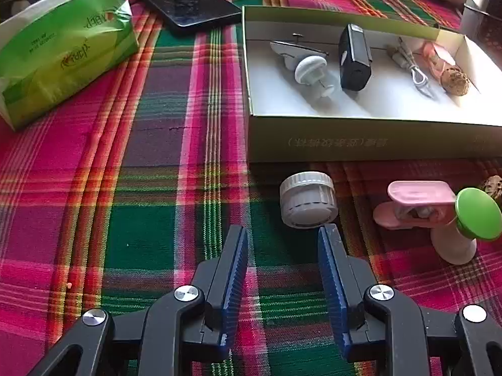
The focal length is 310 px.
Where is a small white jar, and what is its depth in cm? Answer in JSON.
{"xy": [308, 199], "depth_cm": 14.1}
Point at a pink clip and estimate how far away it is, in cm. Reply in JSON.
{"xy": [418, 203], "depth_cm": 14.4}
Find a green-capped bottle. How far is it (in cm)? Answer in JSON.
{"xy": [473, 221], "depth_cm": 13.4}
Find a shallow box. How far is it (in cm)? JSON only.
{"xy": [392, 142], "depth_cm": 17.8}
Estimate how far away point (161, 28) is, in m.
0.278
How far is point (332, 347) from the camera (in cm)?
11.8
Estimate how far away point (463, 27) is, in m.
0.327
